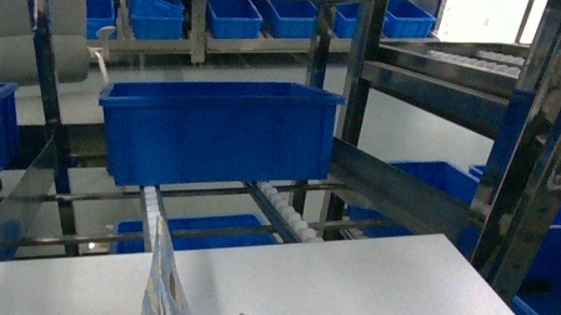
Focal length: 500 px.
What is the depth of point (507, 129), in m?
0.593
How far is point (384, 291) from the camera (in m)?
0.538
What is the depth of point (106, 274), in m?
0.537
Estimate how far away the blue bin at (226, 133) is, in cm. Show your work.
Actual size ≈ 44.0 cm
Edge pixels: (106, 133), (331, 133)
Apparent size = 331 − 106 = 225 px
Distance from the camera = focal length × actual size / apparent size = 500 × 44.0 / 225 = 97.8 cm
